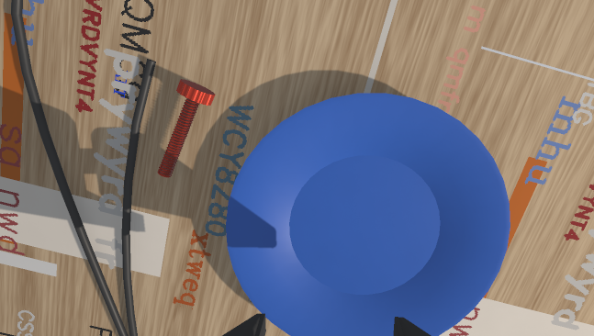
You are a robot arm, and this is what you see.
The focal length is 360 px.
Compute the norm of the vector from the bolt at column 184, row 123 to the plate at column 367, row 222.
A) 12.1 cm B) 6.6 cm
A) 12.1 cm
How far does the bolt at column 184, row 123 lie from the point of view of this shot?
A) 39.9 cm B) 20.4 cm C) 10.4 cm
B) 20.4 cm
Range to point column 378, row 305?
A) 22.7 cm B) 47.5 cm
A) 22.7 cm
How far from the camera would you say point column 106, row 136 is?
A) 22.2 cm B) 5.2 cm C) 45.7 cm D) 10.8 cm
A) 22.2 cm
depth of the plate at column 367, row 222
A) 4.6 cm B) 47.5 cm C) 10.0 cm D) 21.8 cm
D) 21.8 cm
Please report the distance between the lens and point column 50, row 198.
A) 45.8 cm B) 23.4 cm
B) 23.4 cm
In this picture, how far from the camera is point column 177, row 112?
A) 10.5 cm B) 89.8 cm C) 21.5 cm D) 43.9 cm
C) 21.5 cm
